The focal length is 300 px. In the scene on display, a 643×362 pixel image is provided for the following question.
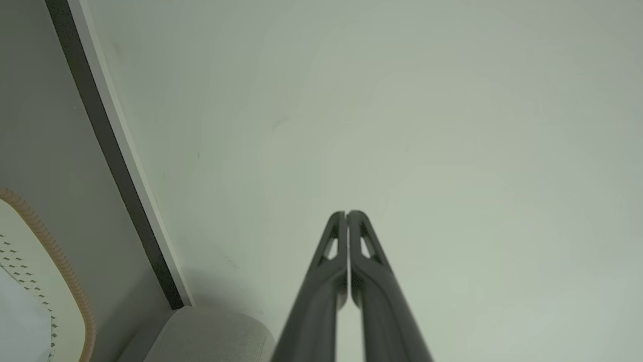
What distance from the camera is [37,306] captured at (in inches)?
15.54

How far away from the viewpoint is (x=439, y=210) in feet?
2.06

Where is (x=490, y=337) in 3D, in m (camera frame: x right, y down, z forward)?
(0.500, 0.465, 0.811)

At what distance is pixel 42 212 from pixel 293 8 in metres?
0.53

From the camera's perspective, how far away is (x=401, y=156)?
1.897ft

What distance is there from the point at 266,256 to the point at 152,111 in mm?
400

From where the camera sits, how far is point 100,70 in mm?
544

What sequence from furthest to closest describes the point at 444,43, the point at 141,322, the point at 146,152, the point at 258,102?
the point at 141,322
the point at 146,152
the point at 258,102
the point at 444,43

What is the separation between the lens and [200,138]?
60.0cm

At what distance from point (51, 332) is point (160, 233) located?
0.32 m

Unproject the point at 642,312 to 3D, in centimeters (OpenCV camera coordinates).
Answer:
(89.0, 36.2, 70.1)

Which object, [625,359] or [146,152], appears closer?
[146,152]

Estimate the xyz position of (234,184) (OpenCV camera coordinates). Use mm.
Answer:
(-185, 9, 645)

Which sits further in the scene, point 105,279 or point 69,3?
point 105,279

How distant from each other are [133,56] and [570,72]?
0.76 m

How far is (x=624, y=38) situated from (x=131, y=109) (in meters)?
0.88

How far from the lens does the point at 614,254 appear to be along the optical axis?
633mm

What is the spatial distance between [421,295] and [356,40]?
2.083 ft

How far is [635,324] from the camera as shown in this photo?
724mm

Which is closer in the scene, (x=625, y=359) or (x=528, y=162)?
(x=528, y=162)

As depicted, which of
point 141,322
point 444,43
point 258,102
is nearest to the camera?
point 444,43

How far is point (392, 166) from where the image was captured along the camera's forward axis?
0.59 metres

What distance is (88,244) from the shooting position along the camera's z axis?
1.937 ft
